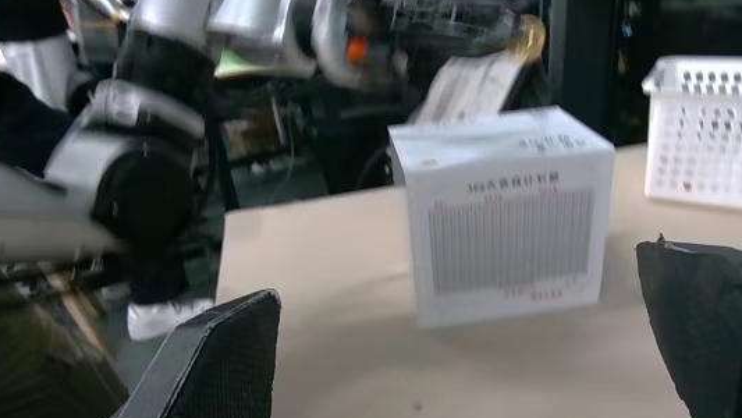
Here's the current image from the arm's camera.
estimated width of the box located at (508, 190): 0.154 metres
